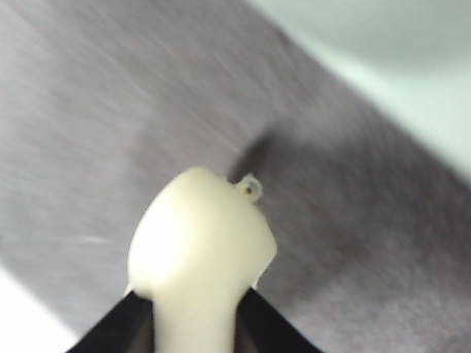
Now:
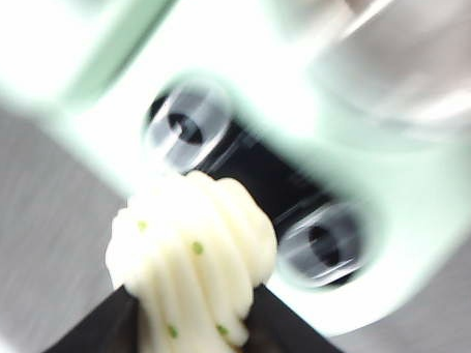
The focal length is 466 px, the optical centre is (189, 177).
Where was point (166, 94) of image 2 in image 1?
out of view
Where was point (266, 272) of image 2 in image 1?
moved
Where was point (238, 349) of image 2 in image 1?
moved
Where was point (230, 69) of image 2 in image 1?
out of view
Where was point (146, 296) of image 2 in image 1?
moved
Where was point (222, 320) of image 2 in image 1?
moved
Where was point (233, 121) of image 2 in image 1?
out of view
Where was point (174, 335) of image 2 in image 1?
moved
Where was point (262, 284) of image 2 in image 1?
on the gripper
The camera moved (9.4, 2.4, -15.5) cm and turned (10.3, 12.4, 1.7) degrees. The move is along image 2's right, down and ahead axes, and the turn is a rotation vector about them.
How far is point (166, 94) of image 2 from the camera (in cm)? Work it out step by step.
Match in image 1: out of view, so can't triangulate
Estimated depth ≈ 23.2 cm
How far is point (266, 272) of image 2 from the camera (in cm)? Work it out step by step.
Match in image 1: it moved, so can't triangulate
Estimated depth ≈ 11.0 cm
